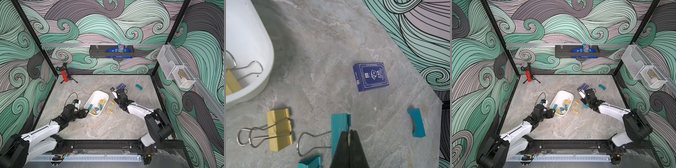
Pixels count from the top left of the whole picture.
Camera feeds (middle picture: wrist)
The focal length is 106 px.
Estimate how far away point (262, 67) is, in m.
0.162
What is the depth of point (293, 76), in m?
0.183
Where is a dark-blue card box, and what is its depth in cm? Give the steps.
Position in the image: (371, 77)
Opposite edges: (368, 63), (373, 88)
Size in the image = sqrt((373 - 368)^2 + (88 - 63)^2) = 25 px
Real size ≈ 6.2 cm
Depth = focal length * real size / size in the image = 106 * 6.2 / 25 = 26.3 cm
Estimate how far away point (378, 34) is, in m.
0.366
